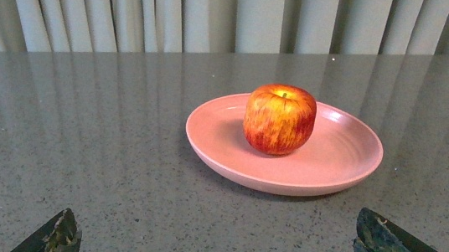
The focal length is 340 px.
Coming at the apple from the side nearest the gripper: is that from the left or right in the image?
left
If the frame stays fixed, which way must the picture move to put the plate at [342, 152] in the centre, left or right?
left
